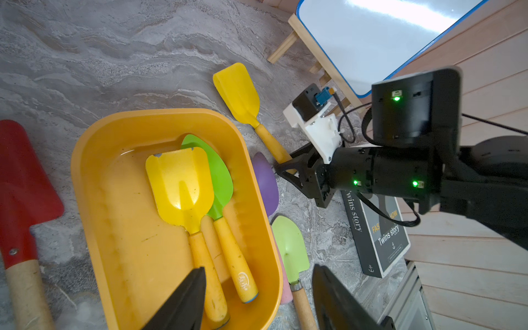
Question: If something struck the whiteboard at (371, 43) on its left as seen in the photo, would the whiteboard at (371, 43) move toward the edge or the middle of the frame?
Answer: The edge

Question: Coming at the green shovel at (221, 177) from the side opposite the gripper: is that from the left or right in the image?
Answer: Left

